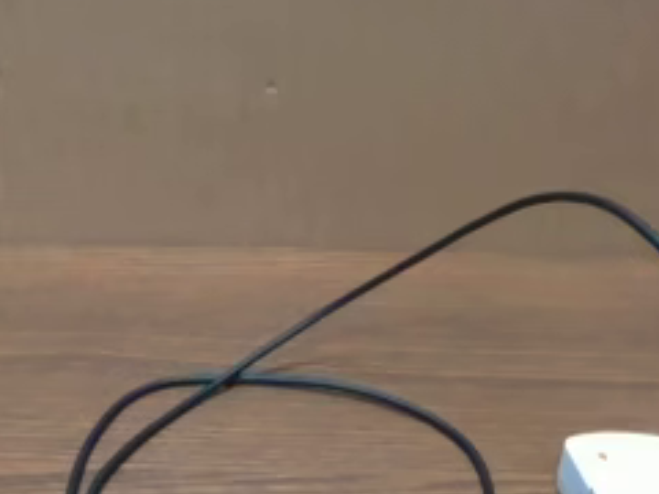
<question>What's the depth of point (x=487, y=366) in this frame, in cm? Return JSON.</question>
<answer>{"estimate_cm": 50.7}</answer>
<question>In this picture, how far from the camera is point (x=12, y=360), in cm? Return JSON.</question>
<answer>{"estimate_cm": 47.6}</answer>
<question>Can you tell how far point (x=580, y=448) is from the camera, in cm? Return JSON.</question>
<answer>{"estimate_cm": 39.0}</answer>
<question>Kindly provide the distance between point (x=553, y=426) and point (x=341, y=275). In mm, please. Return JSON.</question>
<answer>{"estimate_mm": 191}</answer>
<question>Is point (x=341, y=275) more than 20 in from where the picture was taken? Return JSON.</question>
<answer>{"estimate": true}</answer>
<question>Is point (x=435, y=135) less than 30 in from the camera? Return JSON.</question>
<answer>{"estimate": true}</answer>
